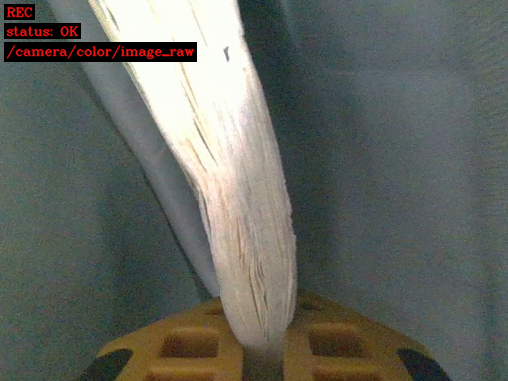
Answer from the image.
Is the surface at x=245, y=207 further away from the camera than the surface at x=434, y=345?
no
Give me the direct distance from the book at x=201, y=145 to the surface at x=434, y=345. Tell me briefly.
About 11.3 cm apart.
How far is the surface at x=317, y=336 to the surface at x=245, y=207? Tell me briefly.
roughly 3.1 cm
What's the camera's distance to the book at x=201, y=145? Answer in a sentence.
It's 6.0 cm away.
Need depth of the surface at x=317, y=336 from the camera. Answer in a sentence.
The camera is 7.2 cm from the surface at x=317, y=336.
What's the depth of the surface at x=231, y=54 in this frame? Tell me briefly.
About 5.6 cm.
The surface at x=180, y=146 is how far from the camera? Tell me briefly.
About 6.0 cm from the camera.
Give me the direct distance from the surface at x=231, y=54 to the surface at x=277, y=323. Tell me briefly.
Approximately 4.9 cm.
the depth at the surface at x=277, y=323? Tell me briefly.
6.8 cm.
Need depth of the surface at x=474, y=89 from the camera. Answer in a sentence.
The depth is 7.0 cm.
